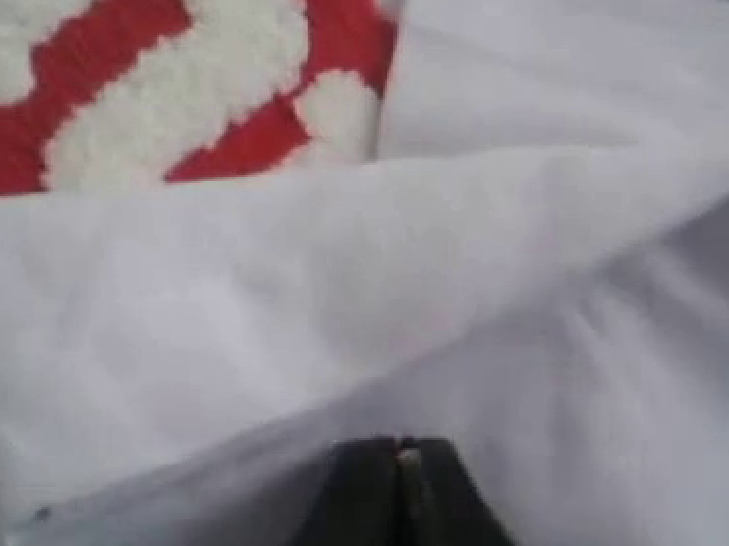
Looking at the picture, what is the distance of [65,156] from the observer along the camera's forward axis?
0.460ft

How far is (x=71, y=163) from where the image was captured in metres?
0.140

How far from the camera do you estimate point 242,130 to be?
5.73 inches

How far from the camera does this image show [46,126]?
14.1 cm

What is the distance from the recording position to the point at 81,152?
141mm

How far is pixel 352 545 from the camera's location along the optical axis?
9.0 cm

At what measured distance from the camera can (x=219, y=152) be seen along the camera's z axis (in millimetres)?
144

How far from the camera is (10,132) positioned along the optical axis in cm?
14.0

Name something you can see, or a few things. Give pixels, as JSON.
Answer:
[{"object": "fuzzy white-on-red lettering", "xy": [177, 91]}]
